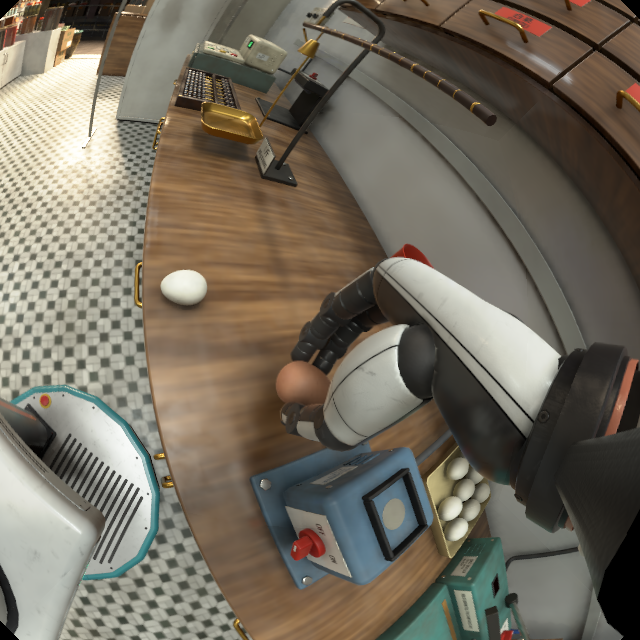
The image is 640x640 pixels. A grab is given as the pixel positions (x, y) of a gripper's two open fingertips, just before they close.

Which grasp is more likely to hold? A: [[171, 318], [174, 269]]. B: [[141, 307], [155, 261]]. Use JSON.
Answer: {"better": "A", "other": "misses"}

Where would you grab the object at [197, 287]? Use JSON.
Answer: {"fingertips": [[153, 287], [210, 297]]}

